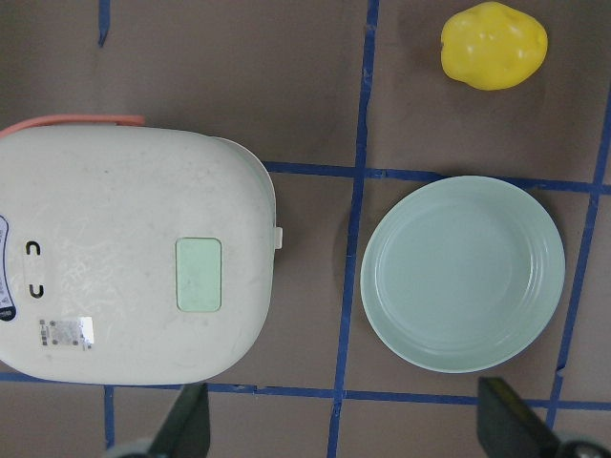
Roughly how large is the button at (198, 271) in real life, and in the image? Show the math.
Actual size ≈ 4.4 cm
Endpoints: (198, 239), (198, 311)
Size in the image = 311 - 239 = 72 px
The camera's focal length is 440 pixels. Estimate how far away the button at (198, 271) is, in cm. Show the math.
Depth = focal length × actual size / size in the image = 440 × 4.4 / 72 = 26.9 cm
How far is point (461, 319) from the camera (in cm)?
46.1
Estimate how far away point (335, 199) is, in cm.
44.2
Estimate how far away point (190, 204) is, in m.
0.251
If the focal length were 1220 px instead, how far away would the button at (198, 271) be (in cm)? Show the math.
Depth = focal length × actual size / size in the image = 1220 × 4.4 / 72 = 74.6 cm
